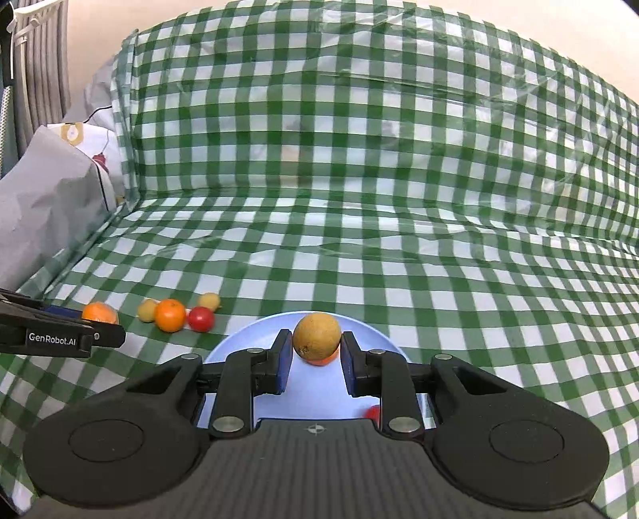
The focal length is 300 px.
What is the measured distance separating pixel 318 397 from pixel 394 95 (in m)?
0.50

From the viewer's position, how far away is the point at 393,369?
84 mm

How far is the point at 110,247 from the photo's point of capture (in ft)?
1.33

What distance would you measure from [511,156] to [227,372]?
2.026 ft

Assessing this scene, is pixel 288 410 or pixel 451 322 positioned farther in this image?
pixel 451 322

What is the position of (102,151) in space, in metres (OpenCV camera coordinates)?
(-0.431, -0.234, 0.453)

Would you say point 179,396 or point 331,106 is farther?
point 331,106

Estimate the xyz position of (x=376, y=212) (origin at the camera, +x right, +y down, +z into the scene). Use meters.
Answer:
(0.103, -0.095, 0.507)

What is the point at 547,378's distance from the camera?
25.1cm

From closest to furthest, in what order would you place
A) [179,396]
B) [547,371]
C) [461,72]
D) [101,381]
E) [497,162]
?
[179,396]
[101,381]
[547,371]
[461,72]
[497,162]

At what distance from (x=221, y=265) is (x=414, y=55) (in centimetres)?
49.5

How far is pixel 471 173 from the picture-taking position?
50.2cm

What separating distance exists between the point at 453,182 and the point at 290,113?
1.086 feet

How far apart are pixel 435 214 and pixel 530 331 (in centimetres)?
28.1

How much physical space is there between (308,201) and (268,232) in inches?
4.60

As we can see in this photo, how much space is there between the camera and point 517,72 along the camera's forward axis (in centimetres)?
39.8

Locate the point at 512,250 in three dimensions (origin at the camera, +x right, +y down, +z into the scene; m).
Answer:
(0.344, -0.029, 0.445)

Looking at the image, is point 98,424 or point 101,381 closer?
point 98,424

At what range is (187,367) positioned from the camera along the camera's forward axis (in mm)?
82

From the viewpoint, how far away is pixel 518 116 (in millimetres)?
434

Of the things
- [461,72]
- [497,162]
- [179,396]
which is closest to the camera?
[179,396]

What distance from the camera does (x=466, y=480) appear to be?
3.7cm

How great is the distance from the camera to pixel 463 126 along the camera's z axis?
18.28 inches
